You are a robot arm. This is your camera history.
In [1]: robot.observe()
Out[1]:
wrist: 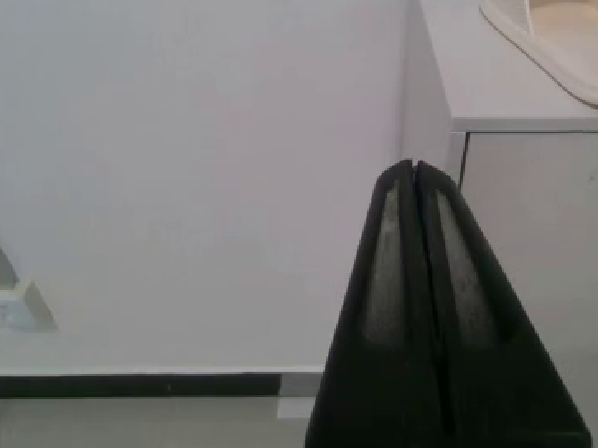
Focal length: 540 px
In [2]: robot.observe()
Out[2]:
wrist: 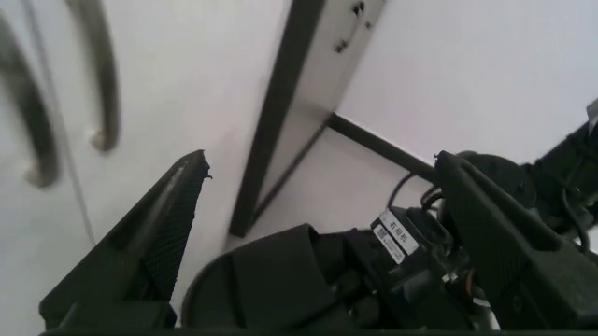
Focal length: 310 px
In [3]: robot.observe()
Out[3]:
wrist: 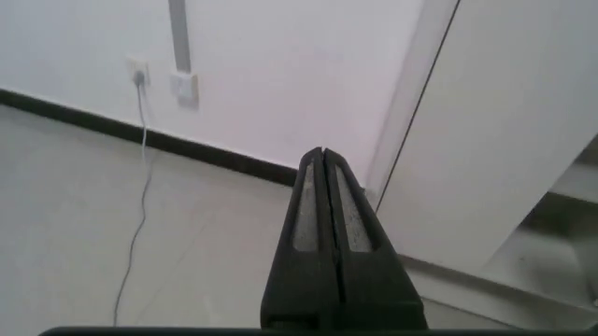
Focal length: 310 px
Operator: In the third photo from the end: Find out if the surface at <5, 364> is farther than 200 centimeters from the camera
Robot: No.
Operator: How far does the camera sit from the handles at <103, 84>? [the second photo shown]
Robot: Approximately 21.5 centimeters.
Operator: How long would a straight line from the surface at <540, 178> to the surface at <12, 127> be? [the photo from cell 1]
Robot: Approximately 64.1 centimeters.
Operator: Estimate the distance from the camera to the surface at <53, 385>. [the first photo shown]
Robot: About 107.3 centimeters.
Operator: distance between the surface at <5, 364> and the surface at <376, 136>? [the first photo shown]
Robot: roughly 82.1 centimeters
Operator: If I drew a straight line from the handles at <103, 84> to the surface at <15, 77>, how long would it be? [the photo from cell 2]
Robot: Best guess: 5.8 centimeters.
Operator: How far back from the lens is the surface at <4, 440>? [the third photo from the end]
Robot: It's 105.8 centimeters away.
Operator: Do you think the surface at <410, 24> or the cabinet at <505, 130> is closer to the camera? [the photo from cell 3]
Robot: I'd say the cabinet at <505, 130>.
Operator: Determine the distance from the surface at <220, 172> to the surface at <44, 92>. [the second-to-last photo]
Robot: ~31.2 centimeters
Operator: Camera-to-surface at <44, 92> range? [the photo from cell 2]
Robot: It's 17.7 centimeters away.
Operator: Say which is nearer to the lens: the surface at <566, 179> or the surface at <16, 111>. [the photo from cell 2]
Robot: That would be the surface at <16, 111>.
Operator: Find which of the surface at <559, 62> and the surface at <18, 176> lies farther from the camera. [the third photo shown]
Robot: The surface at <18, 176>.
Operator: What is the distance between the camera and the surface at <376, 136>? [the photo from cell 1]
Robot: It's roughly 67.6 centimeters from the lens.
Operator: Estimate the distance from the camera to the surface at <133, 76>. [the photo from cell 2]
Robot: It's about 24.1 centimeters away.
